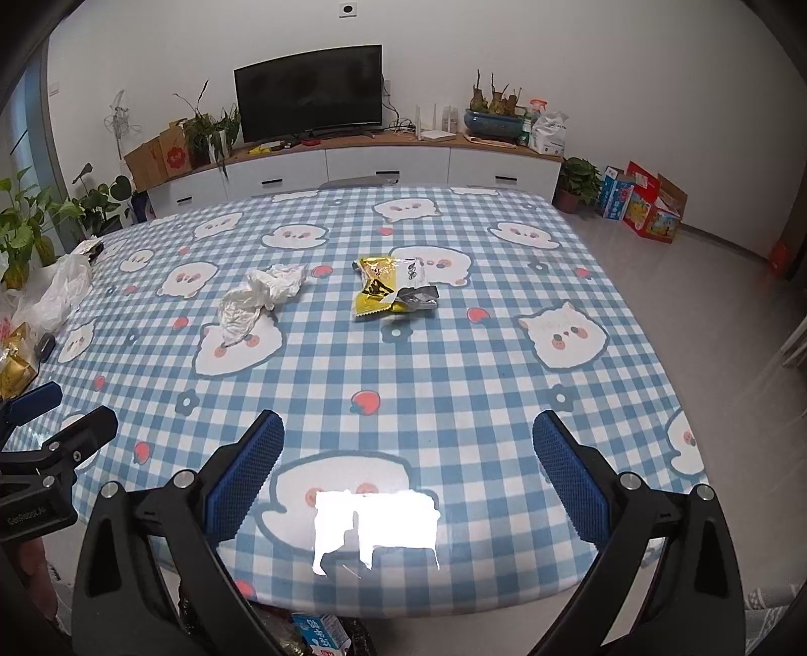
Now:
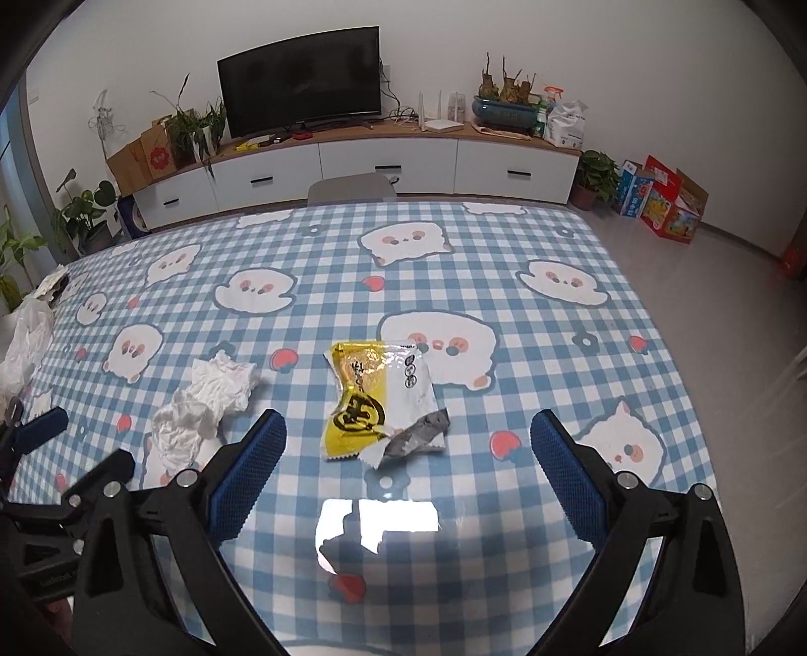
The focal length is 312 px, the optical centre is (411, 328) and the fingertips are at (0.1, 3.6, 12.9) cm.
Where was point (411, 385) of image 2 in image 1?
[413, 277]
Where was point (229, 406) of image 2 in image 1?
[284, 291]
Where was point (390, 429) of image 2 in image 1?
[399, 296]
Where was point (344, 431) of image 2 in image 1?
[369, 295]
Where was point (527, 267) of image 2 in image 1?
[496, 225]
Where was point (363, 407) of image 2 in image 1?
[381, 288]
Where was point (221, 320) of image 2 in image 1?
[270, 253]
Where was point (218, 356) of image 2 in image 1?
[273, 267]
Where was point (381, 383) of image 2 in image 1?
[392, 277]
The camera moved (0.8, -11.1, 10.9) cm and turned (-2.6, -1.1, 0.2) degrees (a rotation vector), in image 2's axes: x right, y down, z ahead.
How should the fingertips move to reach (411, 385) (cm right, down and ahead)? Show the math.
Match in image 1: (413, 277)
Lens distortion: small
Corrected for the turn = (413, 277) rotated by (2.6, 1.1, -0.2) degrees = (419, 262)
Parallax in y = 262 - 385 = -123 px
Pixels from centre = 262 - 328 = -66 px
Depth = (focal length * move down - pixels from centre * move ahead) / parallax = (312 * (-11.1) - (-66) * 10.9) / (-123) = (-3463.2 - (-719.4)) / (-123) = -2743.8 / (-123) = 22.3 cm
Right of the camera = (x - centre x) * depth / focal length = (411 - 411) * 22.3 / 312 = 0.0 cm
Down from the camera = (y - centre y) * depth / focal length = (385 - 328) * 22.3 / 312 = 4.1 cm
Offset = (right, down, depth) - fingertips = (0.0, 4.1, 22.3) - (0.1, 3.6, 12.9) = (-0.1, 0.5, 9.4) cm
Between the fingers? no
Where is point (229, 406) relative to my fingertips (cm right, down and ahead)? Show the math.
Match in image 1: (284, 291)
Lens distortion: too large to triangulate
Depth by eye: about 19.9 cm
Right of the camera: about -13.6 cm
Down from the camera: about 5.8 cm
Offset = (right, down, depth) - fingertips = (-13.6, 5.8, 19.9) - (0.1, 3.6, 12.9) = (-13.7, 2.2, 7.0) cm
Between the fingers? no
